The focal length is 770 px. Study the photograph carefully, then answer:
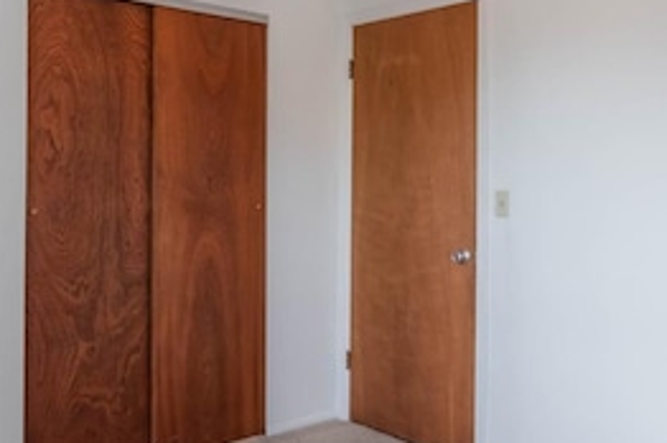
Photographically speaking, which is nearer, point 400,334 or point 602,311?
point 602,311

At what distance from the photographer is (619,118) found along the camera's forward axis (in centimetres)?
288

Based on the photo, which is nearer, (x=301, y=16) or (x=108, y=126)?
(x=108, y=126)

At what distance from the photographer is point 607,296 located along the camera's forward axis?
2955 millimetres

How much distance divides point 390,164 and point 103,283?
1.44 m

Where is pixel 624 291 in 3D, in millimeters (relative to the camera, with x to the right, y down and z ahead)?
(1036, 241, 2905)

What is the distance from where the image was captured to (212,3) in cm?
336

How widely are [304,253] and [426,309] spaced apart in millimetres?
670

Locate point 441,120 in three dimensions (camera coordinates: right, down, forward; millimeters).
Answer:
(466, -453, 3428)

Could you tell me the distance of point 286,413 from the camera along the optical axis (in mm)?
3809

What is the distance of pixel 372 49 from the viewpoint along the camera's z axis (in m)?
3.74

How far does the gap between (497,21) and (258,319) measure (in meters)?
1.72

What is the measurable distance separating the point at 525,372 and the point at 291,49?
1.81 metres

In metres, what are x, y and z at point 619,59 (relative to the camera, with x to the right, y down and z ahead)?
(1.03, -0.60, 2.87)

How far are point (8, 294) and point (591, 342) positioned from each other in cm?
218

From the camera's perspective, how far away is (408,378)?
3653 mm

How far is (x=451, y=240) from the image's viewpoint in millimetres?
3426

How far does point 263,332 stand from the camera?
12.1 ft

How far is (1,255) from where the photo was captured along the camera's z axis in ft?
9.07

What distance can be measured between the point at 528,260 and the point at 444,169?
55 cm

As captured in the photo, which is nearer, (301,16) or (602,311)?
(602,311)
